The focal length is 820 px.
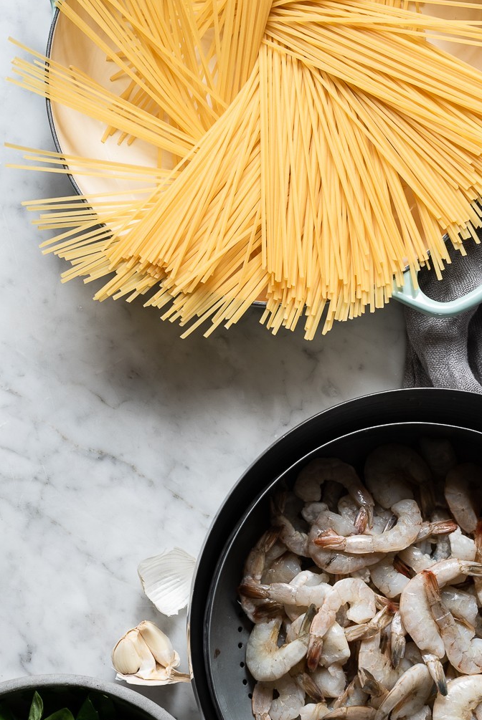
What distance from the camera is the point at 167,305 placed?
35.8 inches

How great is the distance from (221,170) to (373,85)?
0.52 ft

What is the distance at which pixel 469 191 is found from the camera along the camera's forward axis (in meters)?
0.76

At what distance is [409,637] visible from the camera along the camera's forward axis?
30.5 inches

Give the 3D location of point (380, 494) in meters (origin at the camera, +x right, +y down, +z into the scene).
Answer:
(0.13, 0.13, 0.79)

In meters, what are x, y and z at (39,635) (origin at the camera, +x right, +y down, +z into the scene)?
(-0.21, 0.28, 0.84)

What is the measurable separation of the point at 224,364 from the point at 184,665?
1.03 ft

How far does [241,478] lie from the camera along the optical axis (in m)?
0.73

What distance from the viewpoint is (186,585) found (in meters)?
0.84

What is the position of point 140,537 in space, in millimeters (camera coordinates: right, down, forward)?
(-105, 185, 851)

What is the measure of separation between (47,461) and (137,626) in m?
0.19

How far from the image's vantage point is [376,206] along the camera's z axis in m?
0.74

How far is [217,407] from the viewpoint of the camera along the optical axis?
864mm

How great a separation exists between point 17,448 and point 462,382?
18.2 inches

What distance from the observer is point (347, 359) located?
0.88 meters

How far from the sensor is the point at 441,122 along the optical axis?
741 mm

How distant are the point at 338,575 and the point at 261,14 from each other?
527 millimetres

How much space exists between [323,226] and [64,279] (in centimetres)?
25
